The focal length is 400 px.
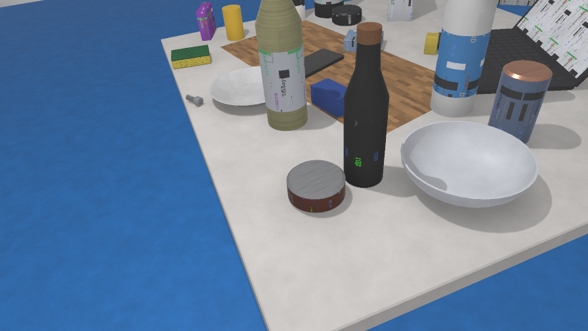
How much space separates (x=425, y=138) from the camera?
63.1cm

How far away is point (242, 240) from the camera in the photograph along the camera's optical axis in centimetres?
53.4

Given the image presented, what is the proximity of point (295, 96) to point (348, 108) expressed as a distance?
0.609 feet

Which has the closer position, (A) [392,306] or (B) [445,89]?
(A) [392,306]

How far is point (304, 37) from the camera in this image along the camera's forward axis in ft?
3.558

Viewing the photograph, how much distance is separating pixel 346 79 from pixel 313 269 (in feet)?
1.651

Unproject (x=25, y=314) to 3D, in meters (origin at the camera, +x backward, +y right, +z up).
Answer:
(-1.284, -0.860, -0.477)

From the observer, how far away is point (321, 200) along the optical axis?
1.782 feet

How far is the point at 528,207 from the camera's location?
1.777 ft

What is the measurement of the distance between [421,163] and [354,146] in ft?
0.421

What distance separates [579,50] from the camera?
2.564 feet

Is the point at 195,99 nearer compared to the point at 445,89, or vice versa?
the point at 445,89

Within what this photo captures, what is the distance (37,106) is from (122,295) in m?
1.669

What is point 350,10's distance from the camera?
1.120m

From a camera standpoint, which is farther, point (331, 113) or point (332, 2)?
point (332, 2)

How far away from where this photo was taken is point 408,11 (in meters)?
1.106

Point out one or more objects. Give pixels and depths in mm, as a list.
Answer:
- bolt (195, 100): 819 mm
- box (206, 21): 1086 mm
- block (431, 43): 923 mm
- phone (320, 61): 936 mm

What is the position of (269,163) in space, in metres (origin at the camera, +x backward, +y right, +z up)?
(-0.661, -0.041, 0.004)
